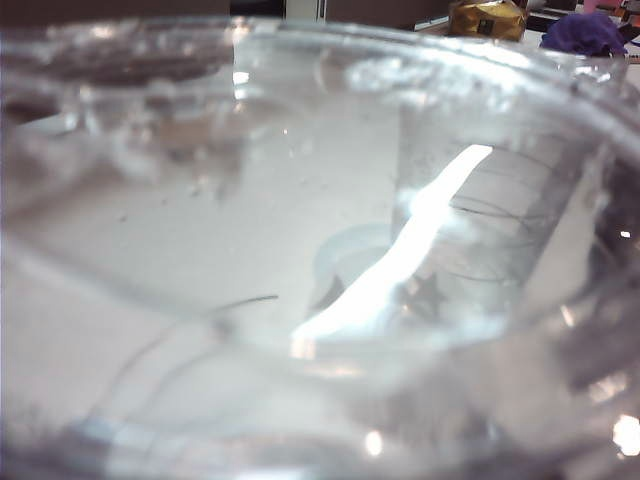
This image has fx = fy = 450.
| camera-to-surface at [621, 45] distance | 845 mm. |
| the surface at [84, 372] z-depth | 202 mm. |
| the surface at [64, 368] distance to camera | 203 mm. |
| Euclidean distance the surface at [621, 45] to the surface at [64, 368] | 1014 mm. |
